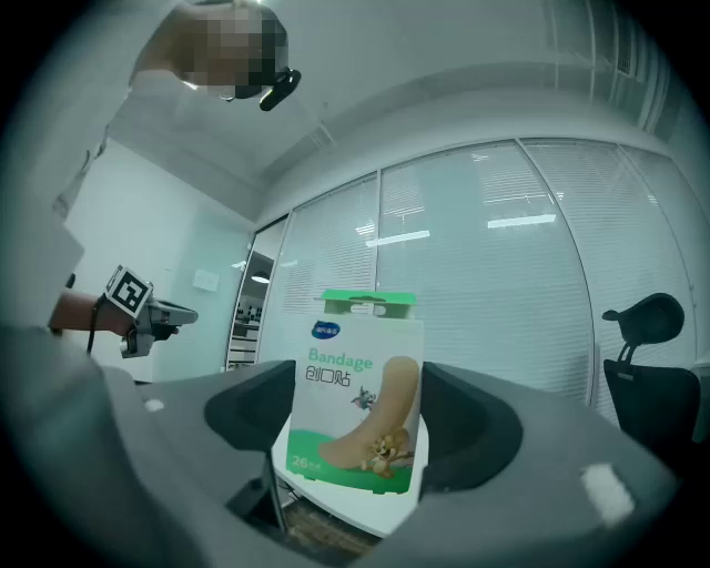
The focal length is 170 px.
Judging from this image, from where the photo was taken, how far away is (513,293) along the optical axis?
56.6cm

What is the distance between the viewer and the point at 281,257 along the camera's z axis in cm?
154.4

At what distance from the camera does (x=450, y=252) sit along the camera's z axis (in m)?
0.760

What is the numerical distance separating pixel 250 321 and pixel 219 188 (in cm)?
253.1

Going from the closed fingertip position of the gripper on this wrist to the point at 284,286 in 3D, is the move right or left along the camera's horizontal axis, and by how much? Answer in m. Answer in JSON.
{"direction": "left", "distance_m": 0.616}

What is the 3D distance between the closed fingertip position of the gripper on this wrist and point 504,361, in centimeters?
78.2

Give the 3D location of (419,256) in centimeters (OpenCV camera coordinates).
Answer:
(32.9, -12.7, 83.9)

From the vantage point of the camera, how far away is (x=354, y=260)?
1.065m

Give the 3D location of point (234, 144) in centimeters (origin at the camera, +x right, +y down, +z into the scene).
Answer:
(-179.1, -199.9, 171.0)

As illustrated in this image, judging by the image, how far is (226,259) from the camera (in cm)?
183.8

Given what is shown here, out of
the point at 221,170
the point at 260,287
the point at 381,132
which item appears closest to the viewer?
the point at 381,132

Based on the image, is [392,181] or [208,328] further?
[208,328]

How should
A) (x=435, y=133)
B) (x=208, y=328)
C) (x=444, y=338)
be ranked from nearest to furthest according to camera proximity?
(x=444, y=338) < (x=435, y=133) < (x=208, y=328)

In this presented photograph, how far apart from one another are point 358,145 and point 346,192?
2.127 ft

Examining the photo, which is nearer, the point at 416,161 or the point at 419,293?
the point at 419,293

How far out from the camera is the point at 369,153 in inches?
51.70

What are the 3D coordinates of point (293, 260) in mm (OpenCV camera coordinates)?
(-561, -185, 1419)

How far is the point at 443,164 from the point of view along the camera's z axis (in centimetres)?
91.8

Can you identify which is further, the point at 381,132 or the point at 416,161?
the point at 381,132

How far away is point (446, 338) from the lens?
0.665m

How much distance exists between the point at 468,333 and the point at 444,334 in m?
0.106

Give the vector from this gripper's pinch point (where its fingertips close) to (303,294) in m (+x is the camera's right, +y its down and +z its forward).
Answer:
(-0.394, 0.049, 1.113)

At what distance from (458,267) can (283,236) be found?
158.9 cm

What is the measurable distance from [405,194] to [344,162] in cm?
88.9

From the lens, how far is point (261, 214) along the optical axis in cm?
215.6

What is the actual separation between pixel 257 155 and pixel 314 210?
160.5cm

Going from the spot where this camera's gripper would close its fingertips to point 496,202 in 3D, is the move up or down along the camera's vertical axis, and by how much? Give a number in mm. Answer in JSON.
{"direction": "up", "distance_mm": 471}
